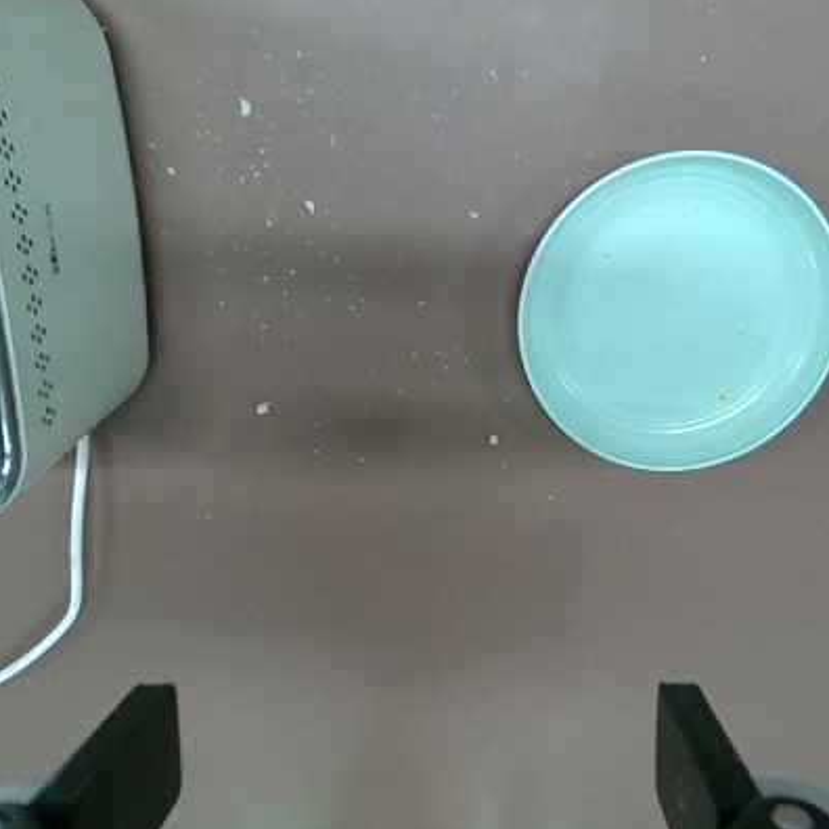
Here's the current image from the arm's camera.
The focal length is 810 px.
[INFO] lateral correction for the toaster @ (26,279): left
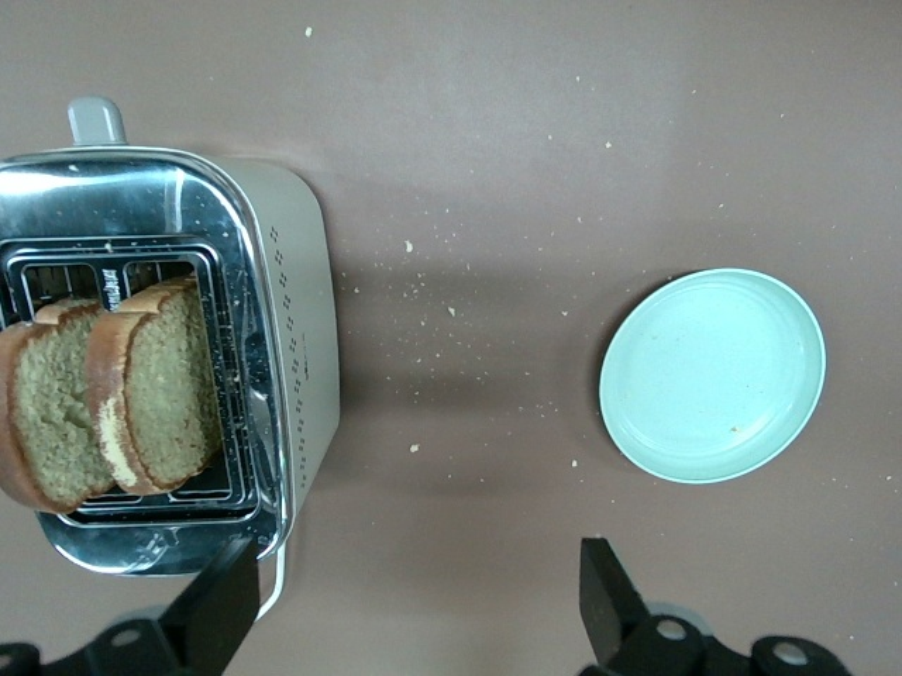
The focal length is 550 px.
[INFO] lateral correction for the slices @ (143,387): left
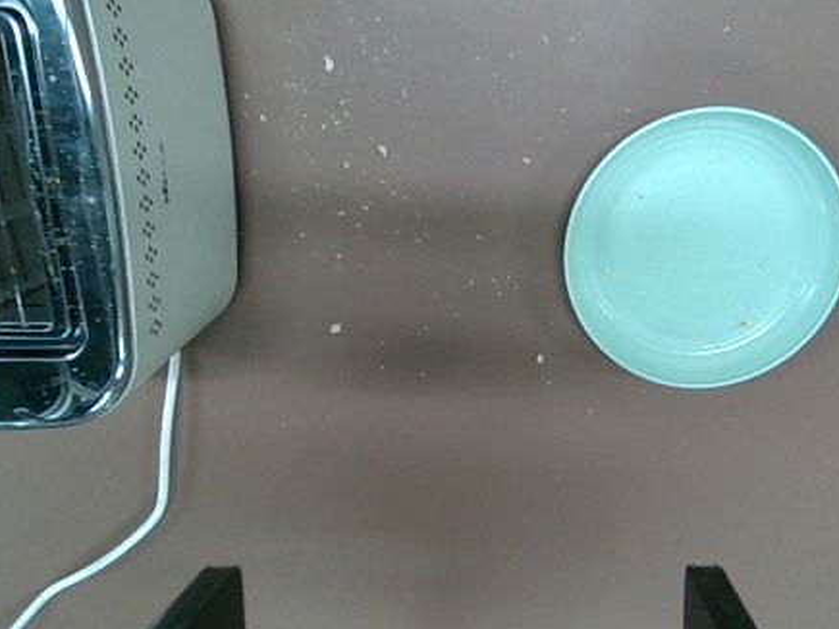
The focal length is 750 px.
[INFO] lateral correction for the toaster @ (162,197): left
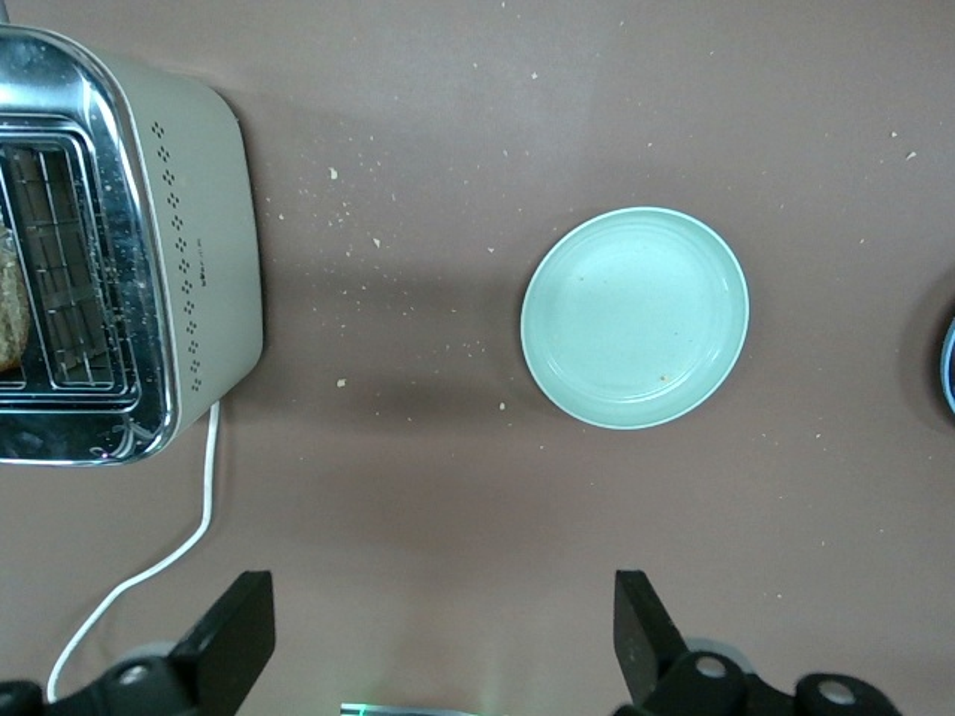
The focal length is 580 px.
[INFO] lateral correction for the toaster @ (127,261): left
